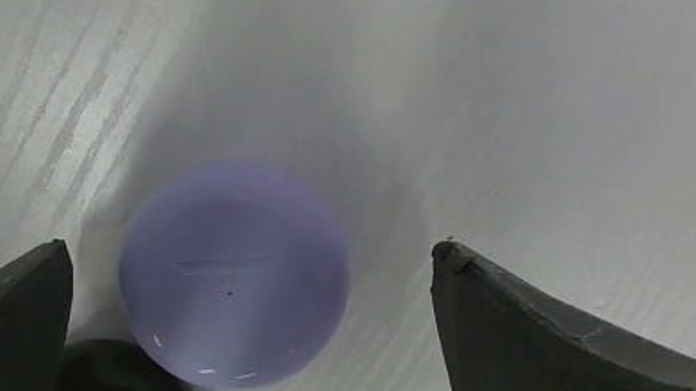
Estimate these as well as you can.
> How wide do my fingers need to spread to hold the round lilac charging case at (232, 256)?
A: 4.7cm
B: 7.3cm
A: 4.7cm
